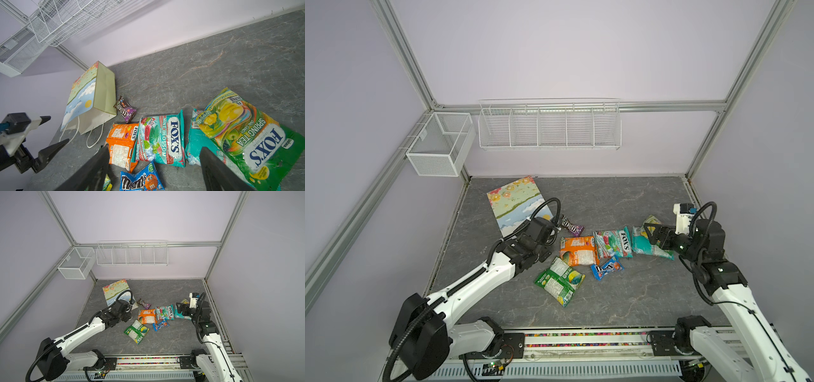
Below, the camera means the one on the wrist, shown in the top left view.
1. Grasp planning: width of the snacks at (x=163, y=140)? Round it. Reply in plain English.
5 in wide.
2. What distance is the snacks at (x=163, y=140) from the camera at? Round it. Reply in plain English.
It's about 11 in away.
